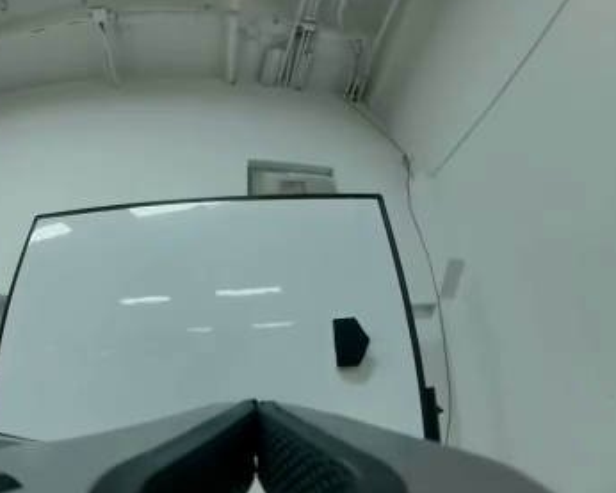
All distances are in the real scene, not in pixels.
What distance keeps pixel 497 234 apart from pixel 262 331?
40.30 inches

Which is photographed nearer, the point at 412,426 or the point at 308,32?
the point at 412,426

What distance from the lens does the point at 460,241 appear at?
1223 mm

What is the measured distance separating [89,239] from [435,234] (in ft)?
4.648

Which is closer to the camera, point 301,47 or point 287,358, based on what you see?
point 287,358

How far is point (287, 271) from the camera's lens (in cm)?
69.2

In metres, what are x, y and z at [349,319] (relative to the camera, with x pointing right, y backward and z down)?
(0.100, -0.615, 0.168)

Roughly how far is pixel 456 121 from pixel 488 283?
78.9cm

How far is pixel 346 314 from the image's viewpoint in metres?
0.655

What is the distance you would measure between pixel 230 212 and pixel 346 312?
1.406 feet

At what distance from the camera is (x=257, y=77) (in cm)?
173.8

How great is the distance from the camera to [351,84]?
1.835 m

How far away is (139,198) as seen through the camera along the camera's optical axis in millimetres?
1074

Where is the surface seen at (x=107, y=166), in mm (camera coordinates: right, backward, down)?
(-993, -1111, -429)

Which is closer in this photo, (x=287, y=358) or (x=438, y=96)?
(x=287, y=358)

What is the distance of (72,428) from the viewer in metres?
0.399

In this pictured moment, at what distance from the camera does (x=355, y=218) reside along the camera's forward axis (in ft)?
2.651

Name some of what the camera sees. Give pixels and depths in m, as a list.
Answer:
- eraser (351, 344): 0.582 m
